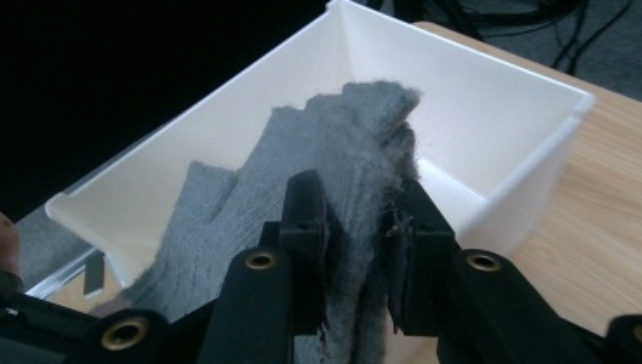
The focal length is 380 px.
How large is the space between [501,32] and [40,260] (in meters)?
1.809

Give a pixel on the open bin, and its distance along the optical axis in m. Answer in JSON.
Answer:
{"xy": [474, 108], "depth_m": 0.284}

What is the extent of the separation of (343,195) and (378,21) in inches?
10.09

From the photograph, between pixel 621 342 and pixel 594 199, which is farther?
pixel 594 199

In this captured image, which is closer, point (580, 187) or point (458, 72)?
point (458, 72)

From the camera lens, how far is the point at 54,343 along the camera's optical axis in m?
0.096

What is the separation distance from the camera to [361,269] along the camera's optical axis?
0.274ft

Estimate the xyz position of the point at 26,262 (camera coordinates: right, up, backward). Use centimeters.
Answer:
(-101.3, -27.6, -126.6)

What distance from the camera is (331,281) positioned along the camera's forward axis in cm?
8.4

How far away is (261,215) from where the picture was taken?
0.358 feet

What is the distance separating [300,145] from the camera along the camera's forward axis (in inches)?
4.42

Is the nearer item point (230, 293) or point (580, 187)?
point (230, 293)

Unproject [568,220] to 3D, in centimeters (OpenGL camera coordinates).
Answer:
(20.7, -3.2, -32.0)

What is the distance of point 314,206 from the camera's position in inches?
3.25

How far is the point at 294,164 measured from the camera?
11.2cm

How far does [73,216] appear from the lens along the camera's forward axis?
273mm

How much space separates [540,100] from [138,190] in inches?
11.53

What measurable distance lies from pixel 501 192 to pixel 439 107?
141 millimetres
